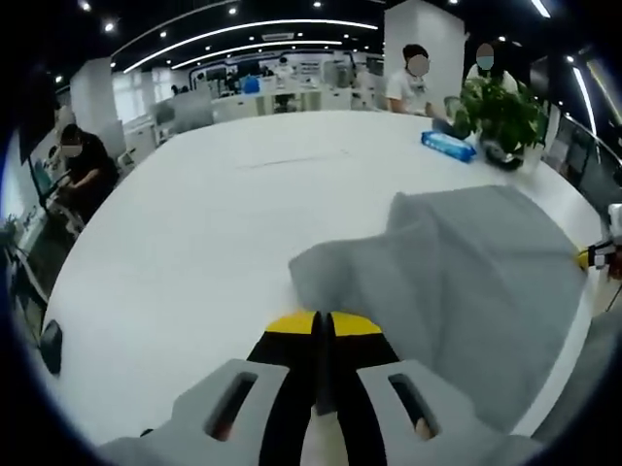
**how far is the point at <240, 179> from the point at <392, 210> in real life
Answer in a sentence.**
The vector from the point at <392, 210> to the point at <240, 179> has a length of 0.268 m.

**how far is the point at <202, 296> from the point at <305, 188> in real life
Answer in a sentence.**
The vector from the point at <305, 188> to the point at <202, 296> has a length of 0.219 m.

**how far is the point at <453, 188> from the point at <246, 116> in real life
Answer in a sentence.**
The vector from the point at <246, 116> to the point at <453, 188> has a length of 2.472 m.

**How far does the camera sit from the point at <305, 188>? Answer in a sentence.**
The camera is separated from the point at <305, 188> by 0.323 m.

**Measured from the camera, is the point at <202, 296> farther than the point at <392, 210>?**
No.

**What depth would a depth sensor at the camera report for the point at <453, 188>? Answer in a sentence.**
Measured from the camera, the point at <453, 188> is 0.333 m away.

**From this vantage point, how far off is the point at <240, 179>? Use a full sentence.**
The distance from the camera to the point at <240, 179> comes out to 0.357 m.

